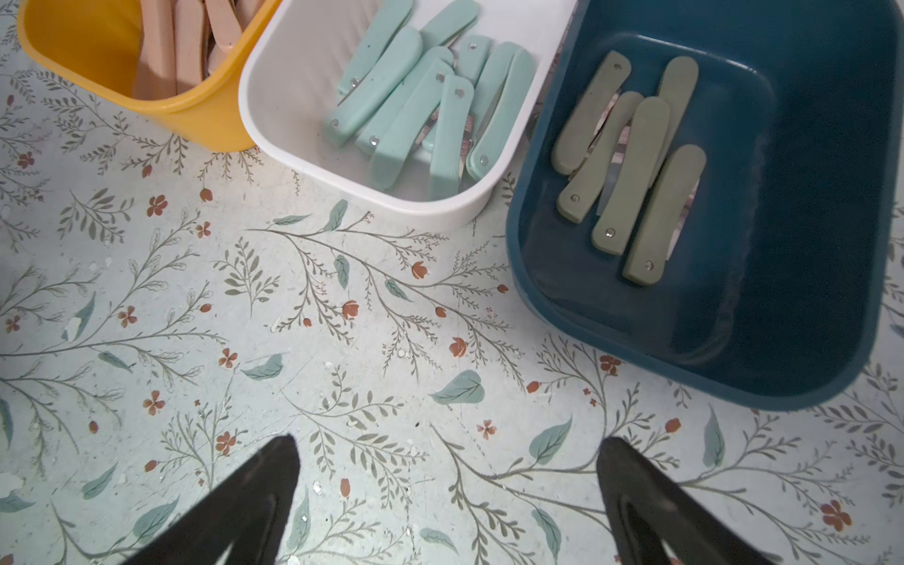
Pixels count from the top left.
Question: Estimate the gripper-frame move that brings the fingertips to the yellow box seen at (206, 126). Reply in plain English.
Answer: Using the gripper's own axes, the move from the fingertips to the yellow box seen at (206, 126) is 164 mm to the left, 77 mm up and 167 mm forward.

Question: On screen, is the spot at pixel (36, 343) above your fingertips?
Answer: Yes.

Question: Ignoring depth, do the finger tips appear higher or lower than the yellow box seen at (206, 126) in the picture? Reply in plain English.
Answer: The finger tips are lower in the picture.

